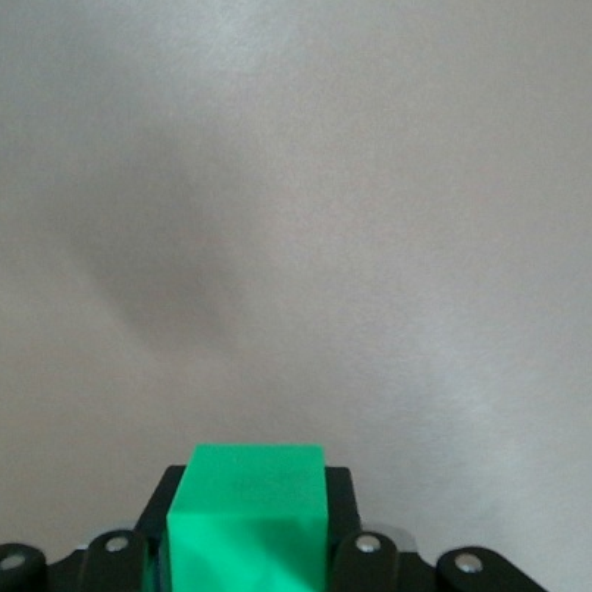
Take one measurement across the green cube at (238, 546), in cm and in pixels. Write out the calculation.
Actual span ≈ 3.5 cm
Edge pixels: (169, 546), (326, 546)
Span in the image = 326 - 169 = 157 px
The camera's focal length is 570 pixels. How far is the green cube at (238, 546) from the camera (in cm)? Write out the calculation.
Depth = focal length * actual span / span in the image = 570 * 3.5 / 157 = 12.7 cm
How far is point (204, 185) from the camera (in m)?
0.227
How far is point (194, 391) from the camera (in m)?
0.246
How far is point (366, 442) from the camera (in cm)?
25.0
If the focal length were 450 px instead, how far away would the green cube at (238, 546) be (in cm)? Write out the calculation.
Depth = focal length * actual span / span in the image = 450 * 3.5 / 157 = 10.0 cm
